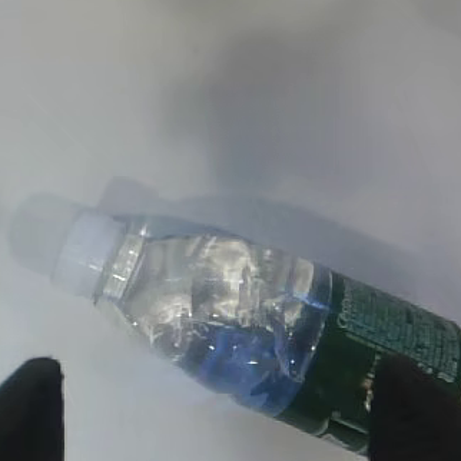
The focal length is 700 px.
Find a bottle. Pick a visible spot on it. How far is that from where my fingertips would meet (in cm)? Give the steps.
Where the fingertips would meet: pixel (218, 406), depth ≈ 12.0 cm
Bottle: pixel (272, 330), depth ≈ 24.6 cm
Ahead = object depth - fingertip depth = 24.6 - 12.0 = 12.6 cm
Right of the fingertips ≈ 2.1 cm
Down from the fingertips ≈ 0.6 cm
Total distance = √(ahead² + right² + down²) = √(12.6² + 2.1² + 0.6²) = 12.8 cm
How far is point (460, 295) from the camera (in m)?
0.310
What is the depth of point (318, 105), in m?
0.311
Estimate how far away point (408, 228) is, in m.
0.310
